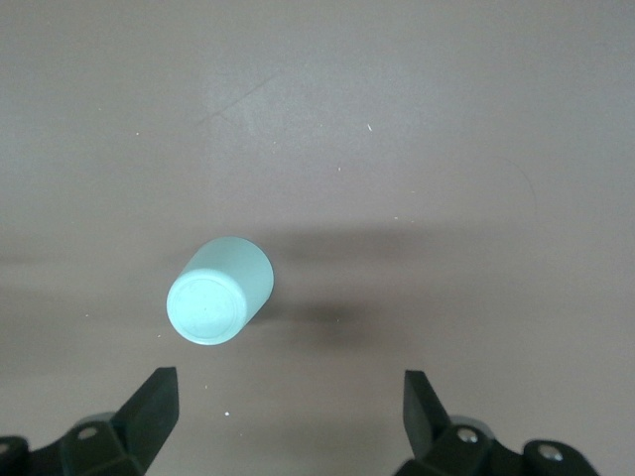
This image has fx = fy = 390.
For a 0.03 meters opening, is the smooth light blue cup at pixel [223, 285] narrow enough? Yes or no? no
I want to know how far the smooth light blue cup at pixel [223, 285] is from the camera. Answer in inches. That's 10.3 inches.
